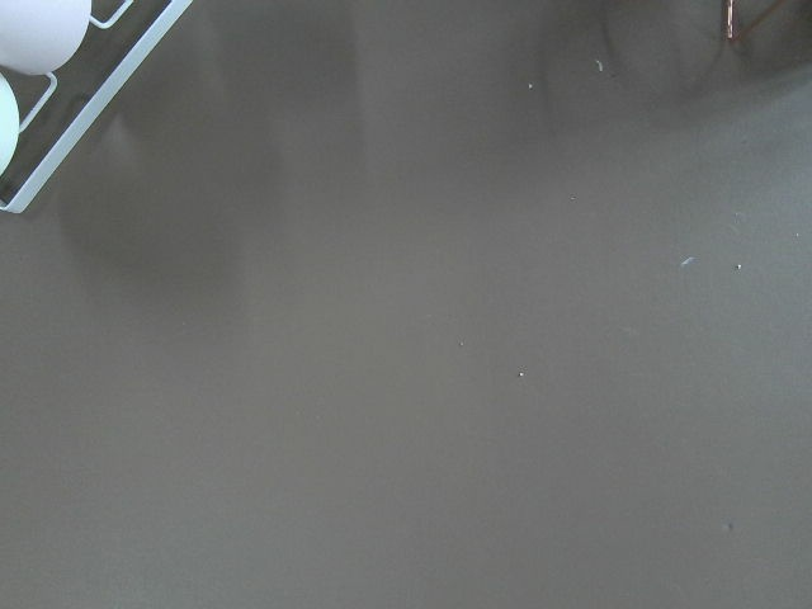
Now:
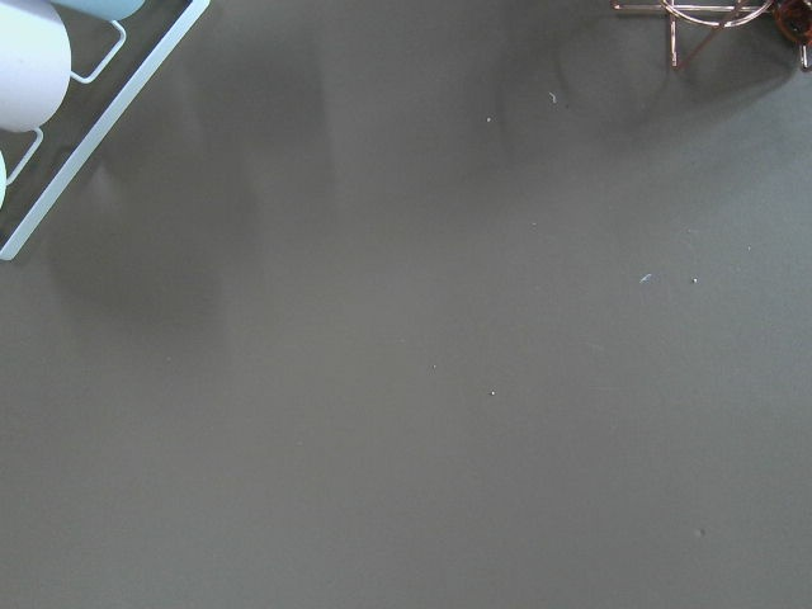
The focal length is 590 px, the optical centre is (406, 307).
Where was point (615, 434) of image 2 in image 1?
[646, 423]
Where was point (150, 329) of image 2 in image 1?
[165, 292]
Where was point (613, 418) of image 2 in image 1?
[644, 406]
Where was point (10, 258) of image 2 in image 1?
[20, 211]
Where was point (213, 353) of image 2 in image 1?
[230, 320]
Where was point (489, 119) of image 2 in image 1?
[530, 86]
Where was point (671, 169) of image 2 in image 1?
[720, 147]
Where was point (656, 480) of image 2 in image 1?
[685, 471]
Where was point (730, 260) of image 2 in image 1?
[776, 247]
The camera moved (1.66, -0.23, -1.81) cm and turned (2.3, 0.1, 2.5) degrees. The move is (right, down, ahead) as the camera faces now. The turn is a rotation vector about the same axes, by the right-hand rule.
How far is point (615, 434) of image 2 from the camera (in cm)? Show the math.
Match in image 1: (646, 423)
Lens distortion: small
With the camera's turn undone = (646, 423) rotated by (-2.3, -0.1, -2.5) degrees = (652, 437)
Parallax in x = 652 - 615 = 37 px
Pixels from centre = 652 - 406 = 246 px
Depth = (focal length * move right - pixels from centre * move ahead) / parallax = (590 * 1.66 - 246 * (-1.81)) / 37 = (979.4 - (-445.26)) / 37 = 1424.66 / 37 = 38.5 cm
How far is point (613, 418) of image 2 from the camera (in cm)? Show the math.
Match in image 1: (644, 406)
Lens distortion: small
With the camera's turn undone = (644, 406) rotated by (-2.3, -0.1, -2.5) degrees = (649, 420)
Parallax in x = 649 - 613 = 36 px
Pixels from centre = 649 - 406 = 243 px
Depth = (focal length * move right - pixels from centre * move ahead) / parallax = (590 * 1.66 - 243 * (-1.81)) / 36 = (979.4 - (-439.83)) / 36 = 1419.23 / 36 = 39.4 cm
